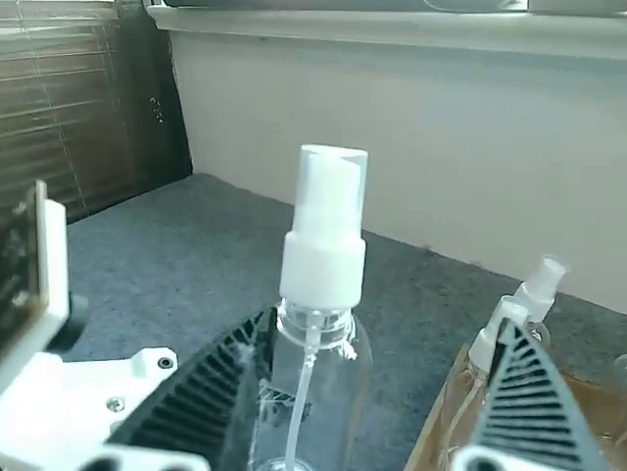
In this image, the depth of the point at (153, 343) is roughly 40.2 centimeters.
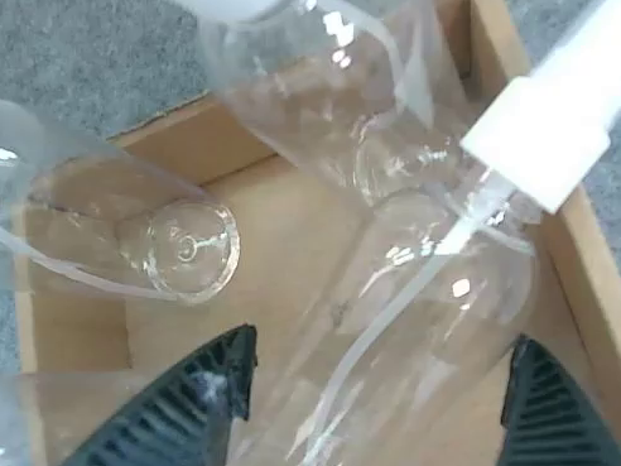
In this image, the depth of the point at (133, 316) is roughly 20.4 centimeters.
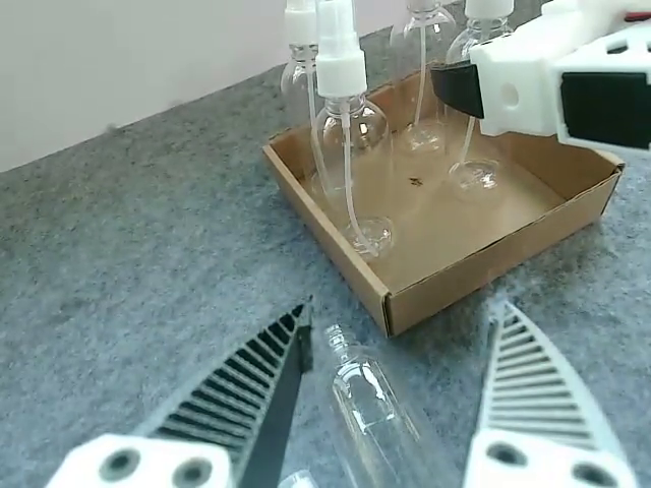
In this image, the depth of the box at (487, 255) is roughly 23.7 centimeters.
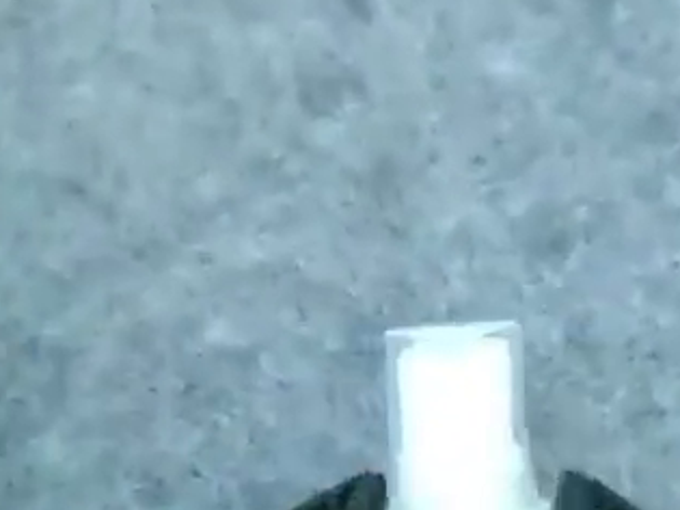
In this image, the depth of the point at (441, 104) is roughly 13.0 centimeters.
